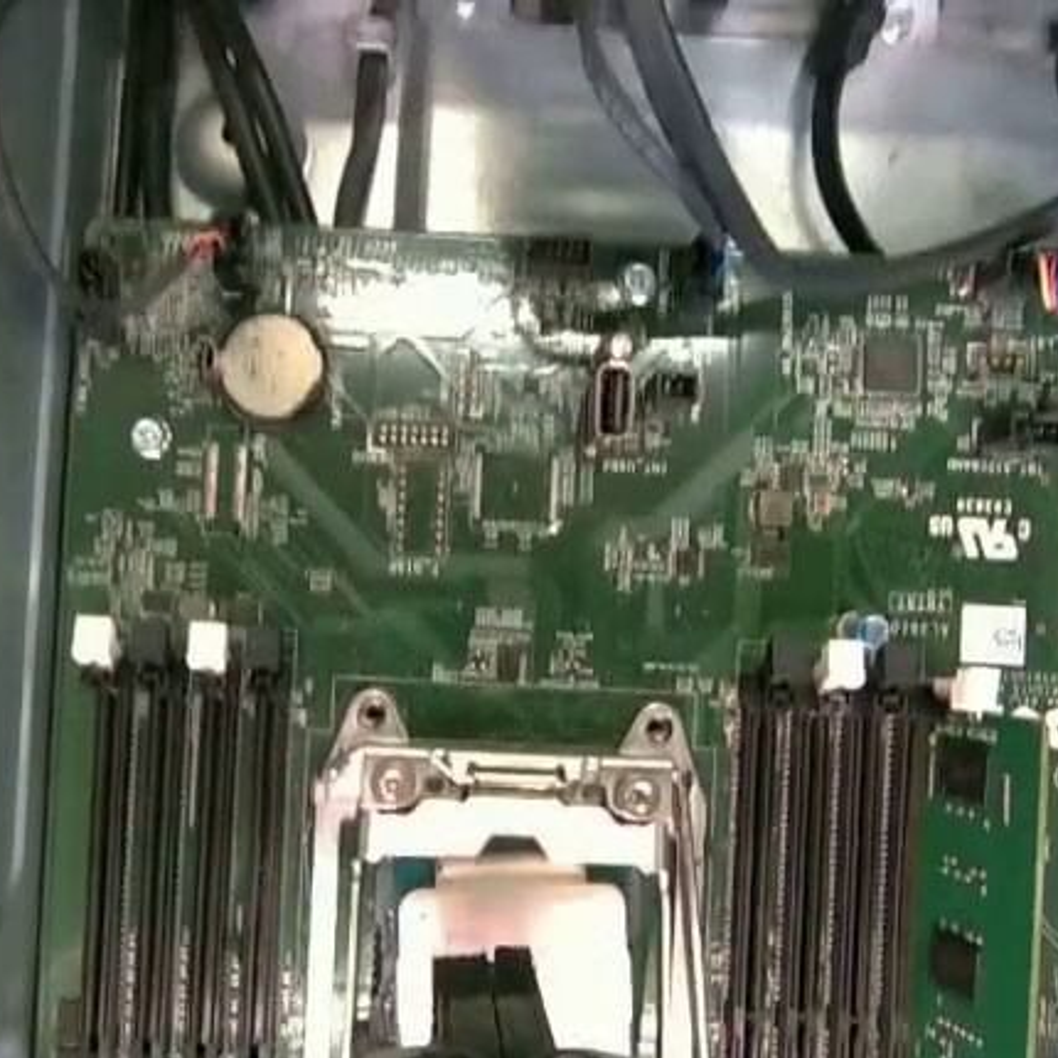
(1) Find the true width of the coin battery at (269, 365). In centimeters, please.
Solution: 2.1
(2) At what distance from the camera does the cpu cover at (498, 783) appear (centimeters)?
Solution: 18.5
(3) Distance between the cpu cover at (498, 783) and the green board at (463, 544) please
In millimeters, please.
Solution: 46
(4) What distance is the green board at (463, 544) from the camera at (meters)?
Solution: 0.192
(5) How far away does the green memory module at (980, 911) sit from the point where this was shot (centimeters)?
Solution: 16.9
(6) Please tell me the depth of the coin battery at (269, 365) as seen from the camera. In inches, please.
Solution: 7.4
